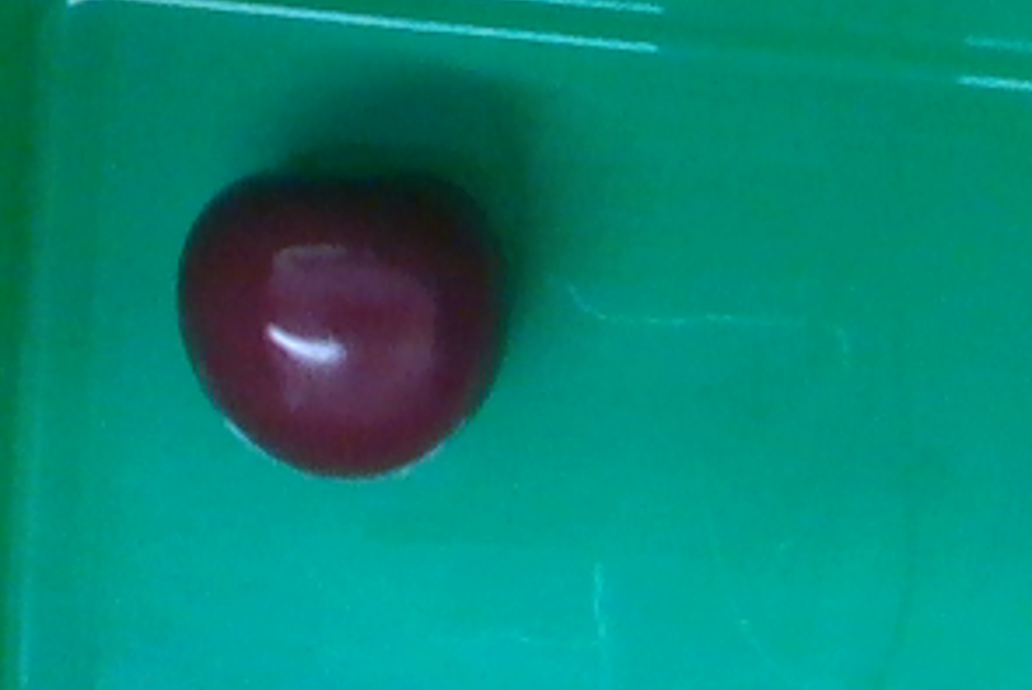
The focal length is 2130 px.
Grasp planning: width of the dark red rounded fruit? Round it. roughly 5 cm
